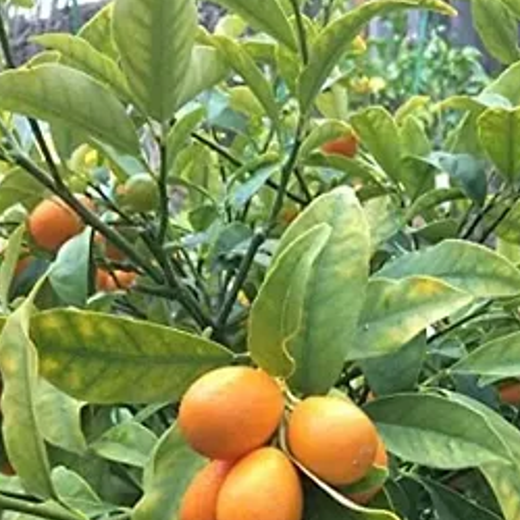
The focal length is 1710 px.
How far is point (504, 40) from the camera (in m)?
0.93
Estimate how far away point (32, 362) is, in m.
0.59
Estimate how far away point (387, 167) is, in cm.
86.8
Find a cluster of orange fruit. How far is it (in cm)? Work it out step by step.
Location: (258, 464)
Endpoints: (182, 502), (365, 414)
Size in the image = √((365 − 182)² + (502 − 414)²) = 203 px
Real size ≈ 6.5 cm
Depth = focal length × real size ÷ size in the image = 1710 × 6.5 ÷ 203 = 54.8 cm
